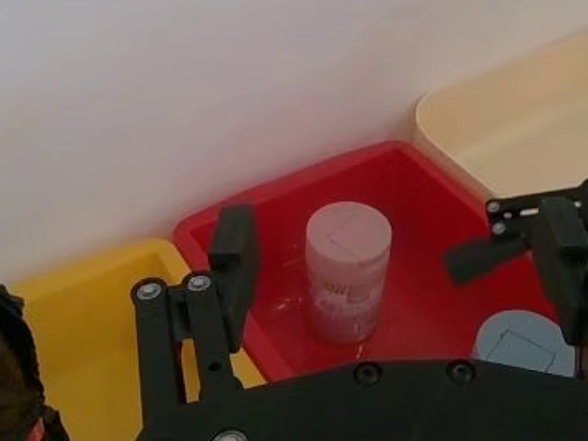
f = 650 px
Does a 4.2 in opening suffice to grasp the translucent jar across its width?

yes

How far does the camera sit from the translucent jar?

14.5 in

Sanity check: how long is the translucent jar really?

3.6 in

